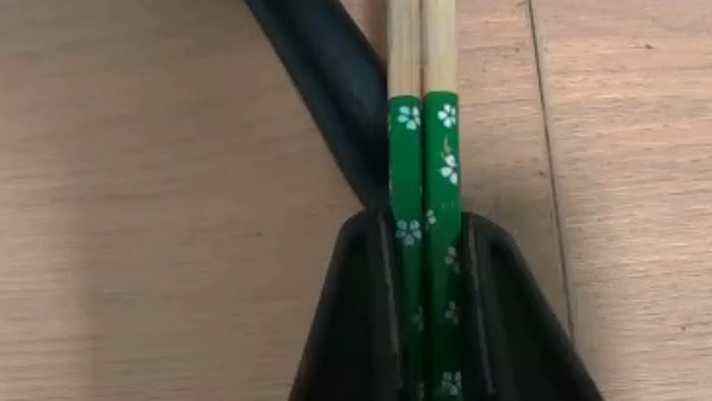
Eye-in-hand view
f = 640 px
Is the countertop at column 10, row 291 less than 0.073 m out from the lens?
nope
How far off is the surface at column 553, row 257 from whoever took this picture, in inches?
5.5 in.
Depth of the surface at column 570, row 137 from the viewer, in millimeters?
About 144 mm from the camera.
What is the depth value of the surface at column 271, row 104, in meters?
Roughly 0.155 m.
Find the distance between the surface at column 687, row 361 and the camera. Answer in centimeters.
About 13.6 cm from the camera.
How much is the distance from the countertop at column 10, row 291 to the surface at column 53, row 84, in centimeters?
My estimate is 5.0 cm.
